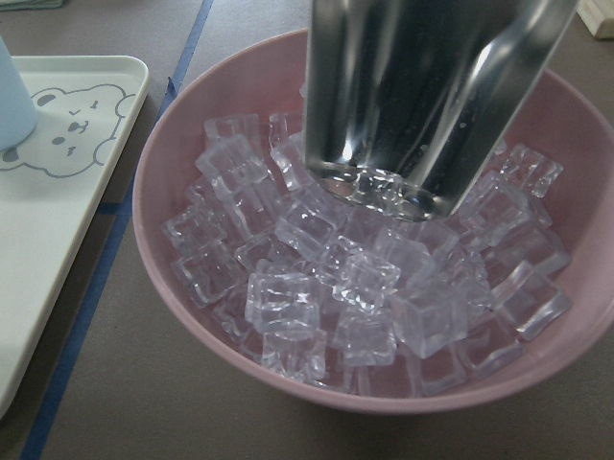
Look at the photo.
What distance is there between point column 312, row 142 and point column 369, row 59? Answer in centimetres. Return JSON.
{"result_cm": 4.0}
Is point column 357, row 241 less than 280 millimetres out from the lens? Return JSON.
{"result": true}
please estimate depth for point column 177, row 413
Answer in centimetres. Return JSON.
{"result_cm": 22.1}
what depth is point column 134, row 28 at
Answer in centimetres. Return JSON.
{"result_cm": 42.5}
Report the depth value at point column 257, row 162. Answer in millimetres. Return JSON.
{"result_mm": 223}
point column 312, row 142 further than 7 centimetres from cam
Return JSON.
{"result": true}
